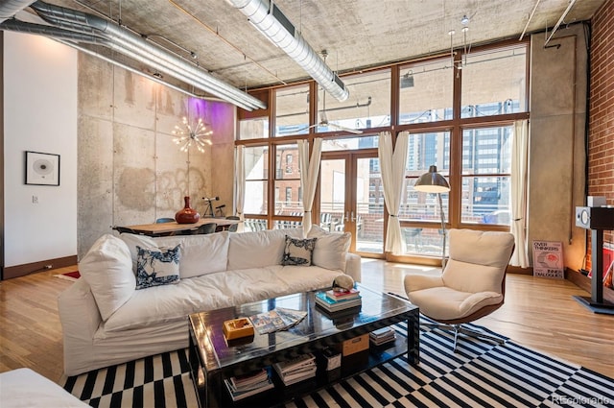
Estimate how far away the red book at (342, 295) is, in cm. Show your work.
Endpoints: (325, 294), (359, 294)
Real size ≈ 26.5 cm
Size in pixels = 359 - 325 = 34 px
Focal length ≈ 300 px
Depth = focal length * real size / size in pixels = 300 * 26.5 / 34 = 233.8 cm
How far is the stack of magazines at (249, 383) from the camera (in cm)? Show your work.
Endpoints: (227, 391), (270, 377)
Real size ≈ 27.1 cm
Size in pixels = sqrt((270 - 227)^2 + (391 - 377)^2) = 45 px
Depth = focal length * real size / size in pixels = 300 * 27.1 / 45 = 180.7 cm
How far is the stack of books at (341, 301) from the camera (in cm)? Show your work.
Endpoints: (315, 301), (361, 301)
Real size ≈ 36.3 cm
Size in pixels = 361 - 315 = 46 px
Depth = focal length * real size / size in pixels = 300 * 36.3 / 46 = 236.7 cm
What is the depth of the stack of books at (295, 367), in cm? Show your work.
Endpoints: (278, 375), (316, 363)
Real size ≈ 25.5 cm
Size in pixels = sqrt((316 - 278)^2 + (375 - 363)^2) = 40 px
Depth = focal length * real size / size in pixels = 300 * 25.5 / 40 = 191.2 cm
